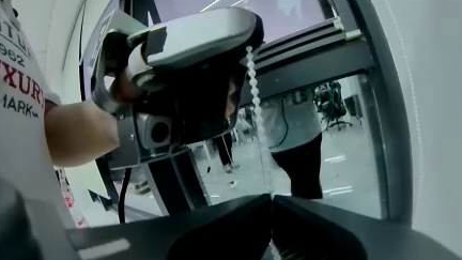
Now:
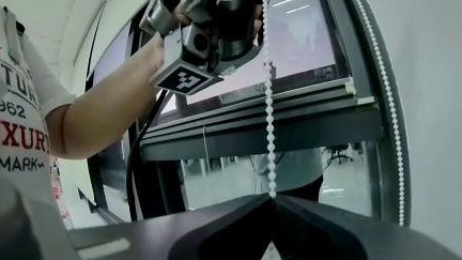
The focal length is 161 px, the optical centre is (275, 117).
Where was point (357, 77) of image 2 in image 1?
[344, 15]
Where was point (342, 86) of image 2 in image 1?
[331, 24]
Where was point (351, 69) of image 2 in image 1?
[337, 9]
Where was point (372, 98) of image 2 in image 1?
[359, 31]
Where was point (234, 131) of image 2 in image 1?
hidden
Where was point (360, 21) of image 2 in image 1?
out of view
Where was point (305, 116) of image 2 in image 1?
[300, 55]
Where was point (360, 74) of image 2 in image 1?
[345, 12]
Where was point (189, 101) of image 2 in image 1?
hidden
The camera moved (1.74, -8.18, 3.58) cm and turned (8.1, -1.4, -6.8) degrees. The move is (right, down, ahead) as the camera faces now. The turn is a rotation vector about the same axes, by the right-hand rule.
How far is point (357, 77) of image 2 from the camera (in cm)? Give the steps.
Same point in image 1: (344, 15)
Lens distortion: too large to triangulate
Depth ≈ 29.5 cm
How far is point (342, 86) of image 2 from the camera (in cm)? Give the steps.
Same point in image 1: (331, 24)
Lens distortion: too large to triangulate
Depth ≈ 31.6 cm
